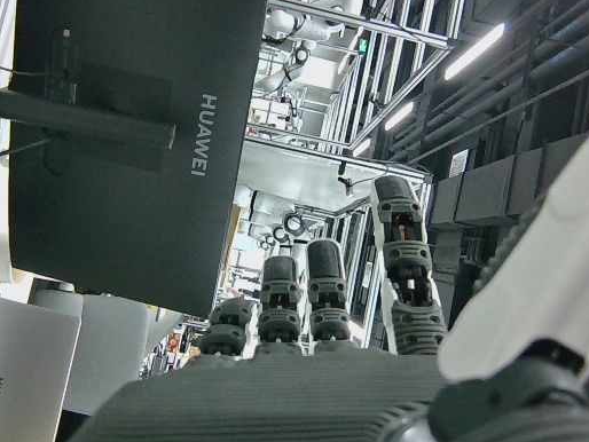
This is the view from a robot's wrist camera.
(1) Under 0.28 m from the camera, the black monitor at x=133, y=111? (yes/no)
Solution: no
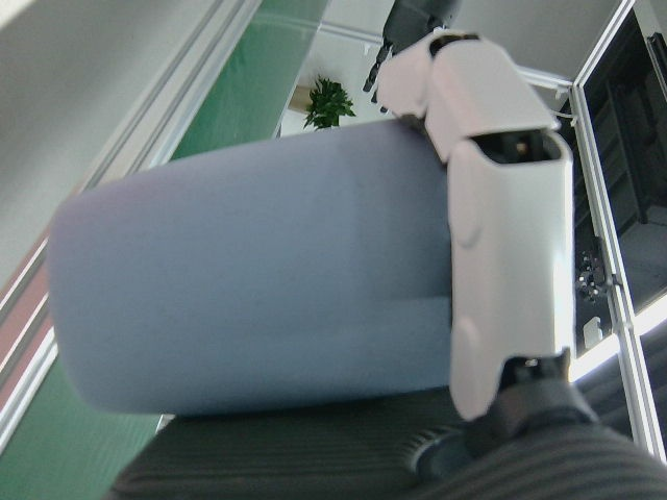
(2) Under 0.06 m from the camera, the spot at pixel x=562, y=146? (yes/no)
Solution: no
